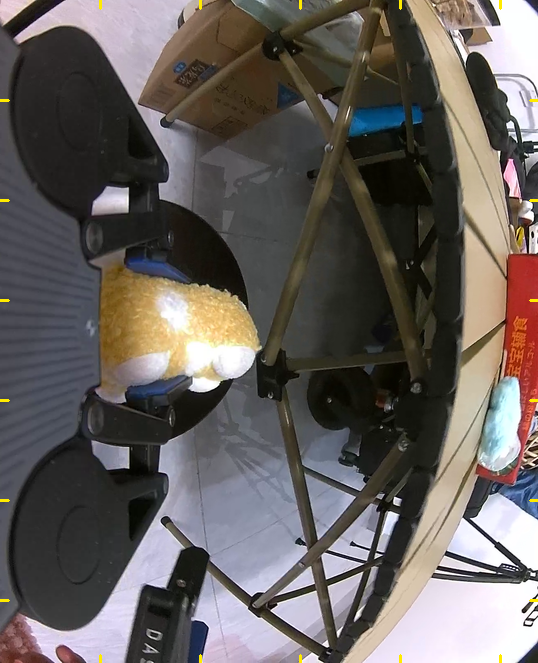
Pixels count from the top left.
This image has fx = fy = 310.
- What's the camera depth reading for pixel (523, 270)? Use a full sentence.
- Along the camera's viewing axis, pixel (523, 270) is 11.8 in out.
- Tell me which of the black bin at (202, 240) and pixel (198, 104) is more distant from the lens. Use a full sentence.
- When the black bin at (202, 240) and pixel (198, 104) are compared by camera distance, the farther is pixel (198, 104).
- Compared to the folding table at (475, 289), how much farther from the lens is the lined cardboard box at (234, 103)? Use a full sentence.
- The depth gap between the folding table at (475, 289) and the farther lined cardboard box at (234, 103) is 12.6 in.
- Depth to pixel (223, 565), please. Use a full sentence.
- The estimated depth of pixel (223, 565) from the camera is 27.3 in.
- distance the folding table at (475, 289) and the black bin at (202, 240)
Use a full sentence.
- As the crow flies, the folding table at (475, 289) to the black bin at (202, 240) is 9.4 in.
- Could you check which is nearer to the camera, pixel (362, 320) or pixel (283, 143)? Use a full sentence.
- Measured from the camera, the closer of pixel (362, 320) and pixel (283, 143) is pixel (283, 143).
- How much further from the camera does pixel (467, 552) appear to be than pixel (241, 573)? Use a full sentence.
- Taking pixel (241, 573) as the reference, pixel (467, 552) is farther away by 5.8 in.
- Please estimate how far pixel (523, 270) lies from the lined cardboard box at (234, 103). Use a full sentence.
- The distance separating pixel (523, 270) and the lined cardboard box at (234, 103) is roughly 21.0 in.
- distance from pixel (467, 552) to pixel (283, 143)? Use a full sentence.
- The real-world distance between pixel (467, 552) and pixel (283, 143) is approximately 69.3 in.
